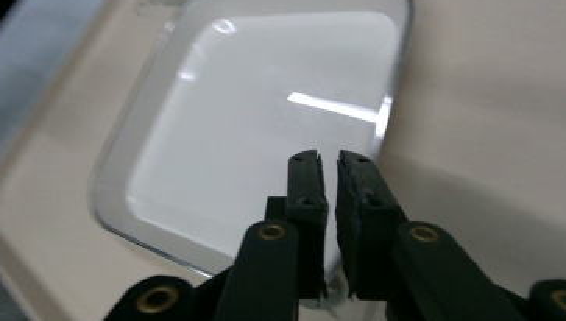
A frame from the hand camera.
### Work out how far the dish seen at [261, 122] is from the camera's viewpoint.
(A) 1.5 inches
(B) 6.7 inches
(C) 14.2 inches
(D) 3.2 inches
B

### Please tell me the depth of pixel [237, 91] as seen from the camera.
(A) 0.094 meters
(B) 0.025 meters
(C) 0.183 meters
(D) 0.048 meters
C

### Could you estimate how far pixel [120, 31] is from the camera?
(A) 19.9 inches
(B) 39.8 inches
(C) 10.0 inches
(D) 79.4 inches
C

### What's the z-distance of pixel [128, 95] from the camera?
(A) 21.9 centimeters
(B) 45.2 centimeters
A

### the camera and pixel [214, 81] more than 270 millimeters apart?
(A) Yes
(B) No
B

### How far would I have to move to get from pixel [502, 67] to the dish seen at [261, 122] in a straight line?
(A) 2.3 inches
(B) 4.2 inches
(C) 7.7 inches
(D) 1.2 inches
B

